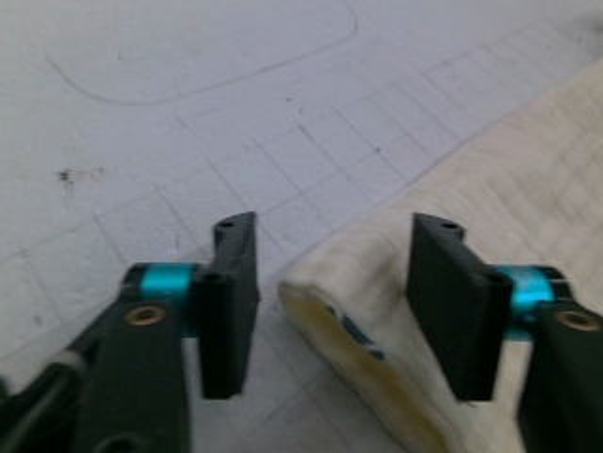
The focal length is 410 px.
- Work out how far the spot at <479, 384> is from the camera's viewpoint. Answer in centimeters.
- That's 7.4 cm.
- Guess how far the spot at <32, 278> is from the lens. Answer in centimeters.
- I'd estimate 10.4 cm.
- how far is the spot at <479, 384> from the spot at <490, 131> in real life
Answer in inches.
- approx 5.6 in
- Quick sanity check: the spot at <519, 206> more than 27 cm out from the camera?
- no
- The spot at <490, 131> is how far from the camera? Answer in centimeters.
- Roughly 18.5 cm.
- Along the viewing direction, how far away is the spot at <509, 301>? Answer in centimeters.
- Around 7.0 cm.
